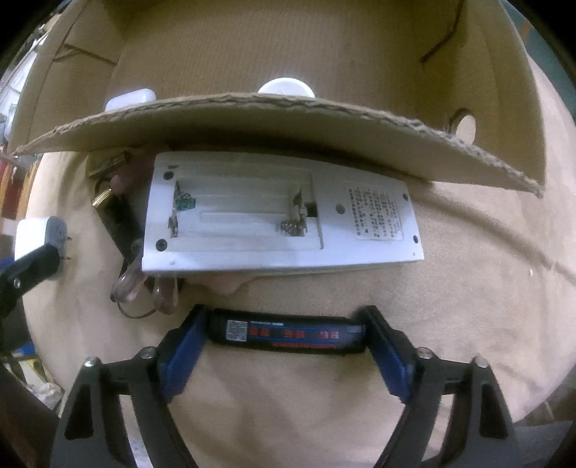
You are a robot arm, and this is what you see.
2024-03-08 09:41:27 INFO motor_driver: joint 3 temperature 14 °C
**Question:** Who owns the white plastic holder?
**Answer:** The photo can't tell me that.

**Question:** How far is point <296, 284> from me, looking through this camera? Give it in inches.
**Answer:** The depth is 3.8 inches.

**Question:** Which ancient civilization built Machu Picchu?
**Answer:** The Inca

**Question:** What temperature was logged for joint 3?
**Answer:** 14 °C

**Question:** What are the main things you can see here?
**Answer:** A cardboard box, a white plastic battery holder, a dark shiny cylinder, black gripper fingers and beige cloth

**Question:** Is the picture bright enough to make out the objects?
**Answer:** Yes, the light is soft and even enough to see the objects clearly.

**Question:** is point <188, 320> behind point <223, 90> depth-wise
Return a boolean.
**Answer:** false

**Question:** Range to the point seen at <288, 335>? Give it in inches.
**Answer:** It's roughly 3.5 inches from the lens.

